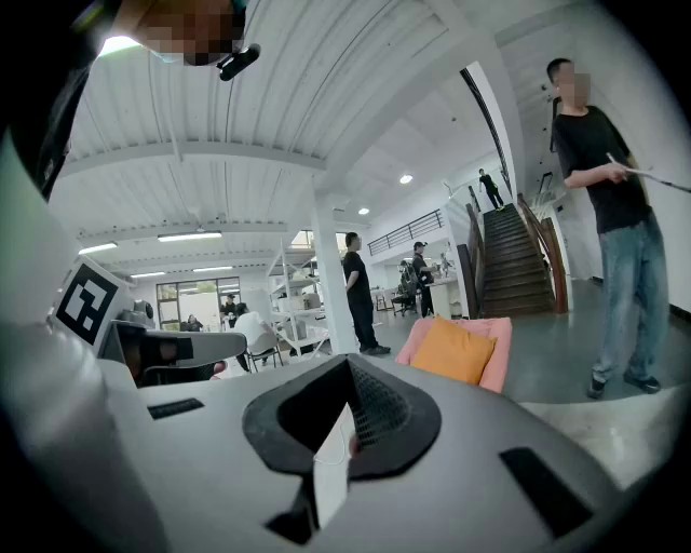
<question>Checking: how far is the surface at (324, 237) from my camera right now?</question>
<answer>I'd say 2.06 m.</answer>
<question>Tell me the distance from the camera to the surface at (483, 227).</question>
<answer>4.17 m, roughly.</answer>
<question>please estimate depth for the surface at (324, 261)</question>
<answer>About 2.00 m.</answer>
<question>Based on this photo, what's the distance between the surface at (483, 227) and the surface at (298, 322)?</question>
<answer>5.73 m</answer>
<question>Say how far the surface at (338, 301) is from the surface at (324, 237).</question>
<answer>I get 0.85 m.</answer>
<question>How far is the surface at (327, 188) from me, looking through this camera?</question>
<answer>Estimated at 2.08 m.</answer>
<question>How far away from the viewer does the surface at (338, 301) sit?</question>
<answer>Depth: 2.01 m.</answer>
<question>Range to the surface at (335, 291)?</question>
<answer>I'd estimate 2.01 m.</answer>
